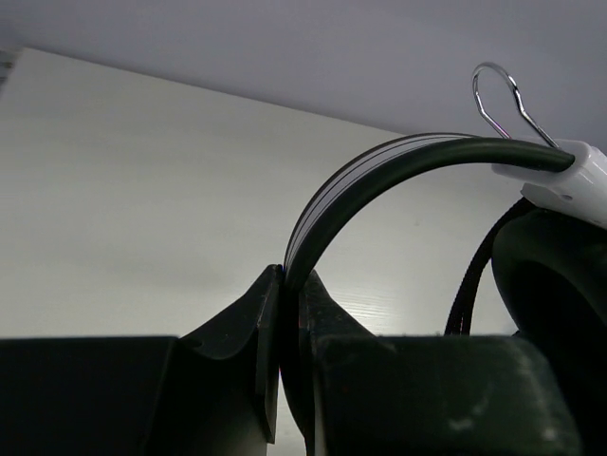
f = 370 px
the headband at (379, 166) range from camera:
4 inches
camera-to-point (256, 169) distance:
23 inches
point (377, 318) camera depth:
21 inches
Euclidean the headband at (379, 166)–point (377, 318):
18 inches
